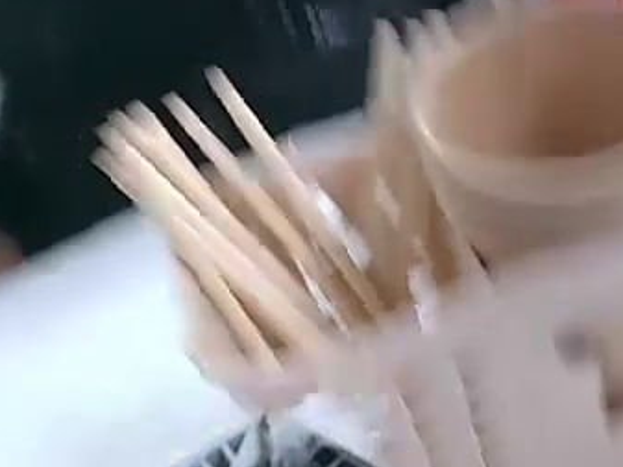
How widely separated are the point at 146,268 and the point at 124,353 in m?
0.051

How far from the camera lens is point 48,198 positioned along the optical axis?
0.668 meters

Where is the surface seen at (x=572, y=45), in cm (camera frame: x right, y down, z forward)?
(6.8, -4.9, 22.1)

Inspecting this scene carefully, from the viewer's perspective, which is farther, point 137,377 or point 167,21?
point 167,21

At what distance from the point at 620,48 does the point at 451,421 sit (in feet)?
0.351

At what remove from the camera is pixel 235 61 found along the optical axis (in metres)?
0.595

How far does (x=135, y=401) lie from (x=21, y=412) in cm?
5.9

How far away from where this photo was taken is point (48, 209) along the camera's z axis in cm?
67.4

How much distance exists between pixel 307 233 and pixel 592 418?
102 mm

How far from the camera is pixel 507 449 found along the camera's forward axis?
24.7 centimetres

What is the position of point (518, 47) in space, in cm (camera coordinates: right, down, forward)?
(5.4, -4.9, 22.3)

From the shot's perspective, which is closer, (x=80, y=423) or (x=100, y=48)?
(x=80, y=423)

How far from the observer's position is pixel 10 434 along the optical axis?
38.0 cm

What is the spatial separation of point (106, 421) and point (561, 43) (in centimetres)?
25.3

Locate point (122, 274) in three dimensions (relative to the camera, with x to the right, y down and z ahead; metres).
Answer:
(-0.096, 0.021, 0.427)

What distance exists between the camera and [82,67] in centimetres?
55.9

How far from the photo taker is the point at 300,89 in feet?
2.088

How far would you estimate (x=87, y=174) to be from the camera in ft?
2.129

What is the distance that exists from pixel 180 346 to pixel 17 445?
0.085 meters

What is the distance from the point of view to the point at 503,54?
0.732ft
